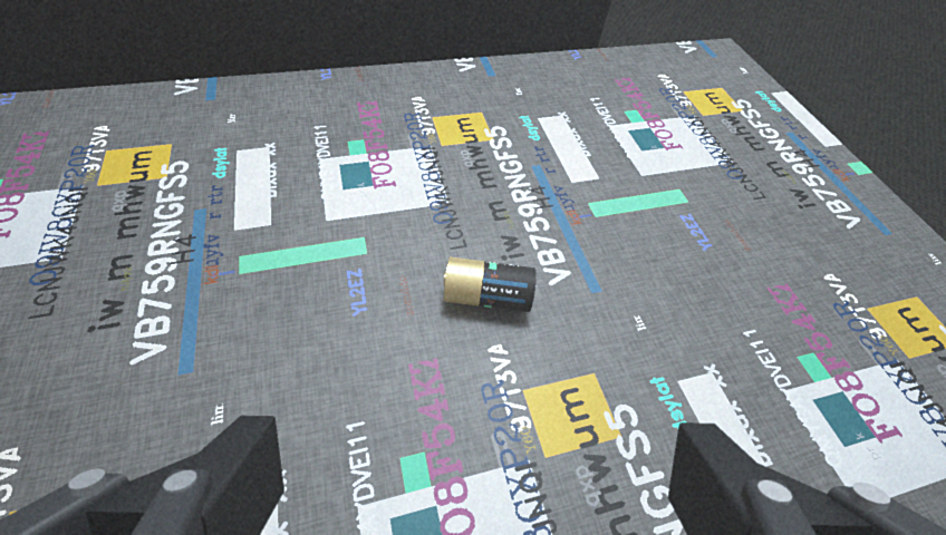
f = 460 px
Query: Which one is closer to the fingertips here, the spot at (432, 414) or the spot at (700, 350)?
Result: Relative to the fingertips, the closer of the spot at (432, 414) and the spot at (700, 350) is the spot at (432, 414).
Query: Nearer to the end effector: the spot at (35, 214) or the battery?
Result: Of the two candidates, the battery and the spot at (35, 214), the one nearest the TCP is the battery.
